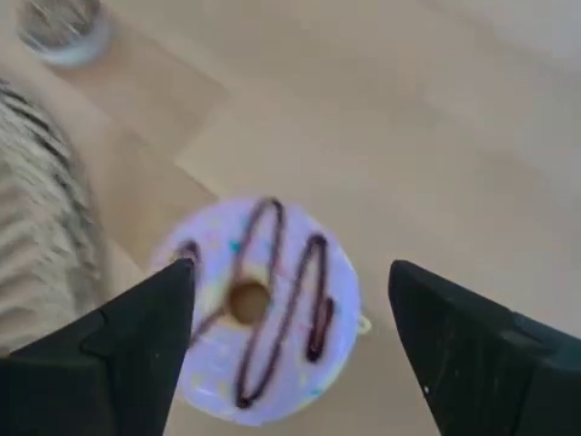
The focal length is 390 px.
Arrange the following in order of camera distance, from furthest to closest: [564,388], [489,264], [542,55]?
[542,55], [489,264], [564,388]

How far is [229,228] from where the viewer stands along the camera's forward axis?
14.0 cm

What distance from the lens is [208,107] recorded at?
7.59 inches

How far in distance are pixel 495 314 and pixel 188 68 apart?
0.594 ft

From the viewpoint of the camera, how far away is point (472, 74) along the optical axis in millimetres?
184

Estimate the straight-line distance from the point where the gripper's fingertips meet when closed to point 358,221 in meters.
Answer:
0.069

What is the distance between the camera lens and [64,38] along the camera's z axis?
20.5 centimetres

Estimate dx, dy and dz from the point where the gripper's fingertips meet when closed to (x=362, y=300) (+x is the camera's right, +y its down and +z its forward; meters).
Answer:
(0.026, 0.015, 0.052)

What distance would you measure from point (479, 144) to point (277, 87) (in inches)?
3.73

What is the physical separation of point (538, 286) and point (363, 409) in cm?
8.2

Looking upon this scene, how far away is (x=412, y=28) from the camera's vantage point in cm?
19.3

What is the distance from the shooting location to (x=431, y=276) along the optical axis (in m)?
0.095

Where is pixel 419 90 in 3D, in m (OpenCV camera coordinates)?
(0.059, -0.059, 0.184)

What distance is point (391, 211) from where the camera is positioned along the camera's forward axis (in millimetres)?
171

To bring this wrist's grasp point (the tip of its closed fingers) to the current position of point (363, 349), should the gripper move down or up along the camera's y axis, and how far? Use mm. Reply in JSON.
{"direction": "down", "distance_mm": 34}

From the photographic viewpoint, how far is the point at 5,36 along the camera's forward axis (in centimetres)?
21.9

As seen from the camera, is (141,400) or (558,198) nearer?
(141,400)

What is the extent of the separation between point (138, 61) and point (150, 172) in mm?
66

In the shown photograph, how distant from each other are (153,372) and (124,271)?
11.4 centimetres

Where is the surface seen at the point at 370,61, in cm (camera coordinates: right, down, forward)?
(3.8, -7.5, 19.1)

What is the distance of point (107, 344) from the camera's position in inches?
2.34

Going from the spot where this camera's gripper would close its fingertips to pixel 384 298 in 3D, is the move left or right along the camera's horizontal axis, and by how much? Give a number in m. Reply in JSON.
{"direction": "right", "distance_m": 0.035}

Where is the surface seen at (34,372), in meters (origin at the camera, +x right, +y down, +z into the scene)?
(-0.027, 0.016, 0.039)

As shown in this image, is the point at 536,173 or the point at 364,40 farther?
the point at 364,40

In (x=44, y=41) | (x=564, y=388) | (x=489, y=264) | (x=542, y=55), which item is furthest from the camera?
(x=44, y=41)

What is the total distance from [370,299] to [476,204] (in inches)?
2.33

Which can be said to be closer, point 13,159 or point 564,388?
point 564,388
